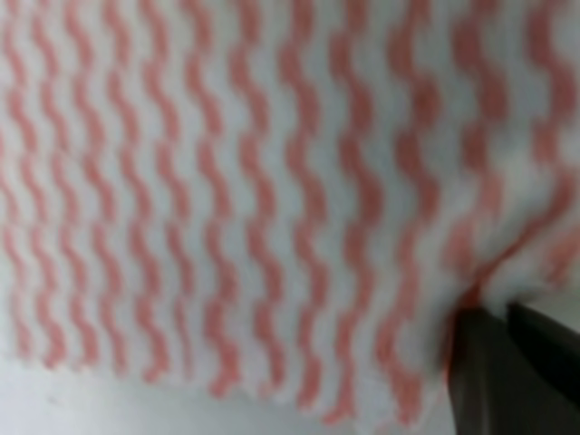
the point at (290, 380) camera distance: 15.3 cm
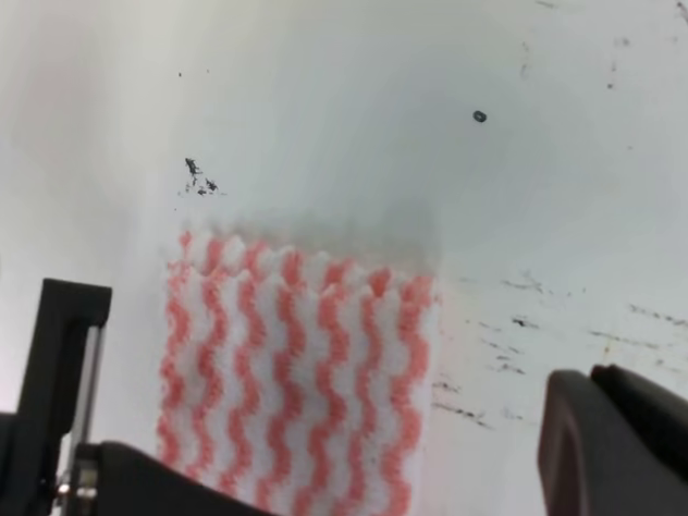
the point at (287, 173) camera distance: 22.4 cm
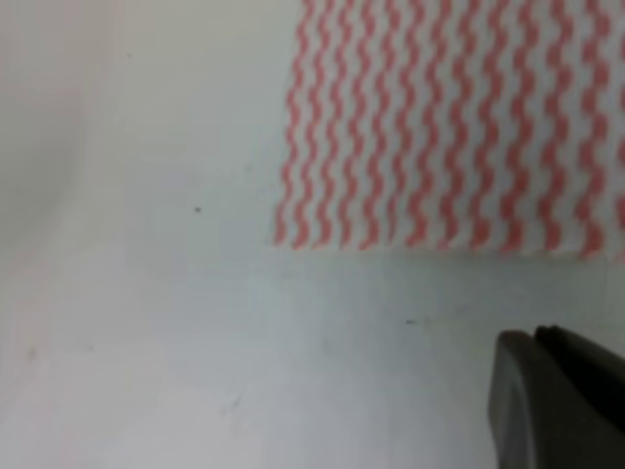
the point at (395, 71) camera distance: 30.1 cm
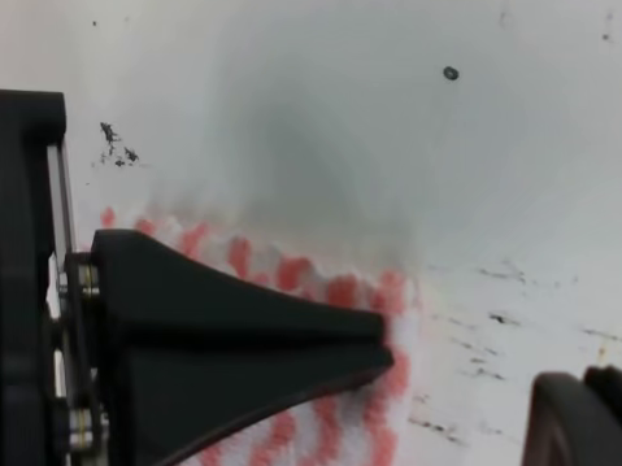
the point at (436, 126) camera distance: 20.7 cm
